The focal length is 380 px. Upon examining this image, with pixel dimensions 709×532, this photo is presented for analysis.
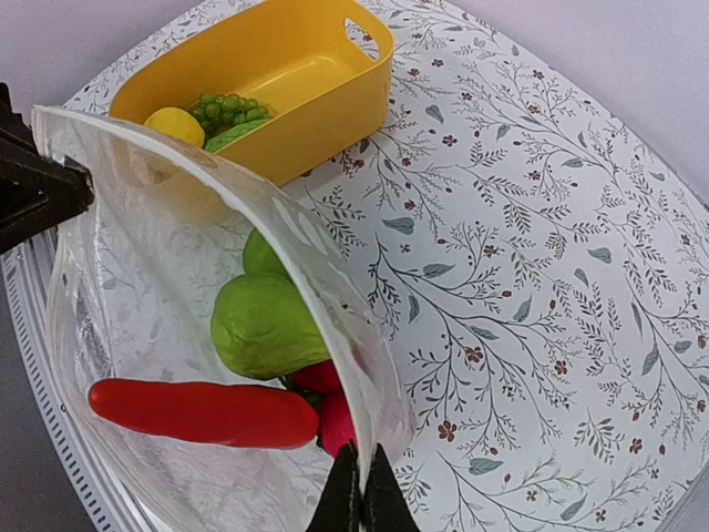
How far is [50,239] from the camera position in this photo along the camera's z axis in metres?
0.440

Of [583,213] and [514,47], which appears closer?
[583,213]

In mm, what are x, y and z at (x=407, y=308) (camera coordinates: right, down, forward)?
(49, 43, 356)

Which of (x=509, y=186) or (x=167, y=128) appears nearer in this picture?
(x=167, y=128)

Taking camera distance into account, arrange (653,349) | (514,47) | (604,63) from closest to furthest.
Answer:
(653,349)
(604,63)
(514,47)

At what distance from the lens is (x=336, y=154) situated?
1.393 feet

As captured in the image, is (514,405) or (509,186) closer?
(514,405)

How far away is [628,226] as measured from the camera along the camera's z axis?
35.8cm

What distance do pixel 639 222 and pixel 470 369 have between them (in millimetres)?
274

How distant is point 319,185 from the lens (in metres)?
0.413

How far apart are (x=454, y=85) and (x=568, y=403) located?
1.315ft

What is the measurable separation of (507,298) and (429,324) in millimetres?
83

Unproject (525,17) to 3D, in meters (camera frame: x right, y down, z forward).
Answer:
(0.249, -0.362, 0.435)

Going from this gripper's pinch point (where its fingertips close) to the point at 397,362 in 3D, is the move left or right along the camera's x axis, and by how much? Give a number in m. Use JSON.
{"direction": "right", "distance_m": 0.037}

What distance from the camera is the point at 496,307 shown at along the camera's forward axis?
347 mm

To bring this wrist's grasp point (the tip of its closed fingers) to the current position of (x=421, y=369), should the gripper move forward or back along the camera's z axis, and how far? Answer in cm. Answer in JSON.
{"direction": "forward", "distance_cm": 24.2}

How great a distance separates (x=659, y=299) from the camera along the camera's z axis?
1.067 feet

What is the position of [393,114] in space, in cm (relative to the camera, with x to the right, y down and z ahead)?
(4.6, -18.2, 43.8)

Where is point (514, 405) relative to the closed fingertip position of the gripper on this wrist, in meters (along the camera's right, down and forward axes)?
(0.146, 0.079, 0.220)

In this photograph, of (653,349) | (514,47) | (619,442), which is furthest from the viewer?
(514,47)

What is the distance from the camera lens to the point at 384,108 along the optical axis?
0.390m

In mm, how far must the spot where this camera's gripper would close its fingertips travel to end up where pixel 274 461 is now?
271

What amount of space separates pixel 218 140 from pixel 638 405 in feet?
1.776

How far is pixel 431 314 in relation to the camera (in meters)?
0.352

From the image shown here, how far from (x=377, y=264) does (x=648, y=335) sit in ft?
1.008

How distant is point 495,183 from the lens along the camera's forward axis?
392 mm

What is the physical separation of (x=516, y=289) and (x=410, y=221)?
0.129m
